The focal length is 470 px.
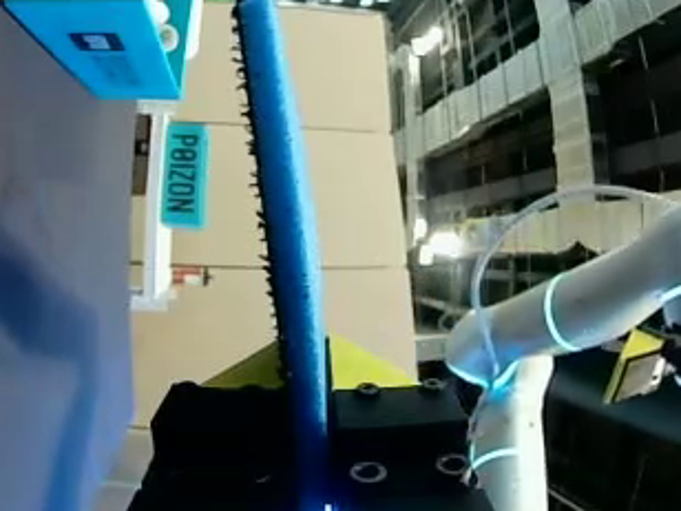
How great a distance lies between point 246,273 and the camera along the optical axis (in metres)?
2.240

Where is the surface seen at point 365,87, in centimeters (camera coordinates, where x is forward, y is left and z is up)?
(260.0, -15.5, 97.3)

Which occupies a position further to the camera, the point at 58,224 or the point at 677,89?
the point at 677,89

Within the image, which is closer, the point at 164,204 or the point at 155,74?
the point at 155,74

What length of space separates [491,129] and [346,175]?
5.052 meters

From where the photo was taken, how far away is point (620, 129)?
4879 millimetres

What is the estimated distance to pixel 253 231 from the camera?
7.519ft

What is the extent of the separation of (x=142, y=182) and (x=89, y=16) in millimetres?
1504

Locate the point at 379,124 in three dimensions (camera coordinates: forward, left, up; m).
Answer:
(2.589, -0.225, 0.738)

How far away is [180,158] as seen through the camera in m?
1.705

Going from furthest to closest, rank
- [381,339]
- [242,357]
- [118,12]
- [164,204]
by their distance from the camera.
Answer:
[381,339]
[242,357]
[164,204]
[118,12]

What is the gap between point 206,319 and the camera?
2.150 metres

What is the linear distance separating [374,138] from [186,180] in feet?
4.004

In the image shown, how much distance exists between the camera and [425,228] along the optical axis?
25.731ft

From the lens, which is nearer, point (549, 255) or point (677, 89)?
point (677, 89)

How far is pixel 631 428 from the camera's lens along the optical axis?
459.5 cm

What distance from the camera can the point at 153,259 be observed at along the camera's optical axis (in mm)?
1661

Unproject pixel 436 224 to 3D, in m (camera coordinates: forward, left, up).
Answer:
(7.744, -1.612, 0.489)

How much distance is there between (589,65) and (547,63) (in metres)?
0.649

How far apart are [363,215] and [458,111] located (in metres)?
5.167

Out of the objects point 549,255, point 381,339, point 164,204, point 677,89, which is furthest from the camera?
point 549,255

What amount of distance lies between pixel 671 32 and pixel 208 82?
510.5 cm

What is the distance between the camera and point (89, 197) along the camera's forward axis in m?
0.640
